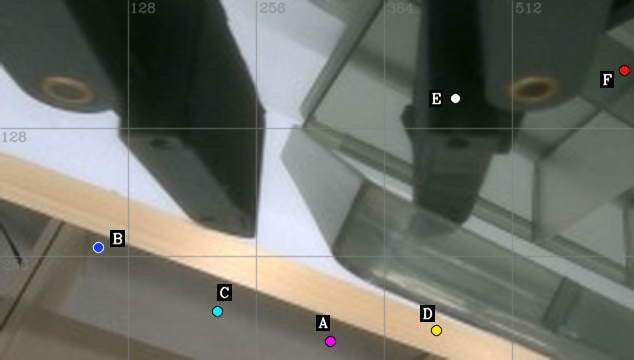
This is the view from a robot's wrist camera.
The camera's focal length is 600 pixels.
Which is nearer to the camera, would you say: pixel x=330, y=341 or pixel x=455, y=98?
pixel x=455, y=98
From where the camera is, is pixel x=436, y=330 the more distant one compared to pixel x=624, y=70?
yes
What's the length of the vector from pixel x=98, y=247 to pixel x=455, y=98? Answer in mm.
approximately 2018 mm
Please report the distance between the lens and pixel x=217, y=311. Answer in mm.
approximately 2133 mm
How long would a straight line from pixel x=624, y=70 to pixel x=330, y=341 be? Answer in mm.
approximately 2020 mm
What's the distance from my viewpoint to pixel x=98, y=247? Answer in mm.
approximately 1956 mm
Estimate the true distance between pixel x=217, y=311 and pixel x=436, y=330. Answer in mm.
approximately 1788 mm
